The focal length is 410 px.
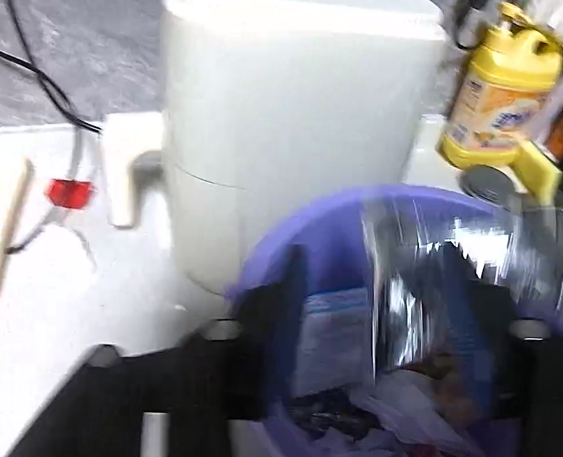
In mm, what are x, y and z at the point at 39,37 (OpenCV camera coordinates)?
(-281, -186, 358)

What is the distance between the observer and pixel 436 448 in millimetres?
198

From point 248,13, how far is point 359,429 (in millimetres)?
243

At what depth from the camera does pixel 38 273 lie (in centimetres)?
35.0

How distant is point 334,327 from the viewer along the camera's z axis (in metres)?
0.233

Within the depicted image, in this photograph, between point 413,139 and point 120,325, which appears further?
point 120,325

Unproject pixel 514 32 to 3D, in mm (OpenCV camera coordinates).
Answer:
(294, -248, 415)

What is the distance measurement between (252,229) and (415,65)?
6.23 inches

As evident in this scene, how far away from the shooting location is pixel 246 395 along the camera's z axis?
80mm

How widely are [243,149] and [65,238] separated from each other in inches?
10.04

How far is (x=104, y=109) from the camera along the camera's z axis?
43.9 cm

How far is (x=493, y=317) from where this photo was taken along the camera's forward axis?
0.084 m

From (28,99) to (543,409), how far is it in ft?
1.715

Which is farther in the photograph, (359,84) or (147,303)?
(147,303)

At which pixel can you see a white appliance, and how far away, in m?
(295, 100), 0.227 m

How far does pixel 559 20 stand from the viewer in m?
0.379

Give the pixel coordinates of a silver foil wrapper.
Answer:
(406, 304)

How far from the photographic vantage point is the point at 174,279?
374mm

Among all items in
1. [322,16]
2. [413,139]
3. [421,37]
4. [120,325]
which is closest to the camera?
[322,16]
